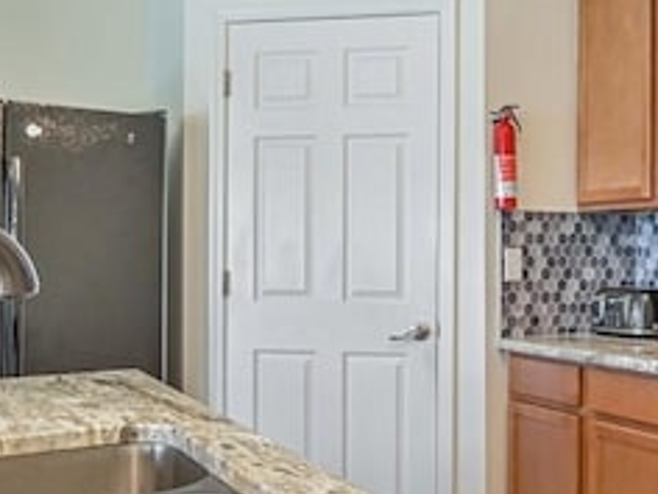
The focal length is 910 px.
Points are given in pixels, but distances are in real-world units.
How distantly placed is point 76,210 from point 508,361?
1.58 m

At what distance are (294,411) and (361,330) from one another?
387 millimetres

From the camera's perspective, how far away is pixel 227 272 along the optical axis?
3484mm

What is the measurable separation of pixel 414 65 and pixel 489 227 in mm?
640

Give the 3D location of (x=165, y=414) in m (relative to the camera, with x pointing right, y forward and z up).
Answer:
(-0.28, 1.78, -0.31)

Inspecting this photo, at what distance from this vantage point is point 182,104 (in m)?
3.62

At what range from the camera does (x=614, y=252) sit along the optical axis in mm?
3383

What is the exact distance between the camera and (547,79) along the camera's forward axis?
326 centimetres

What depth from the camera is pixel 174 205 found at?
3.70 m

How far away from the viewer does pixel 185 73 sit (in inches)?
141

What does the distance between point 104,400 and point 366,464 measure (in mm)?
1496

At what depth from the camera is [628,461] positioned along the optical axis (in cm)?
254

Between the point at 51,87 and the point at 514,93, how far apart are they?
6.47 ft

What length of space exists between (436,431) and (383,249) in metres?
0.67

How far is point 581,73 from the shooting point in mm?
3252

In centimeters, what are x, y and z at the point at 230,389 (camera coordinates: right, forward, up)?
(-34, 346, -52)

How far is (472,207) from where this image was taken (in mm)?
3170

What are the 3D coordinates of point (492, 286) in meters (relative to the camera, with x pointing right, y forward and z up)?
(0.57, 3.15, -0.14)
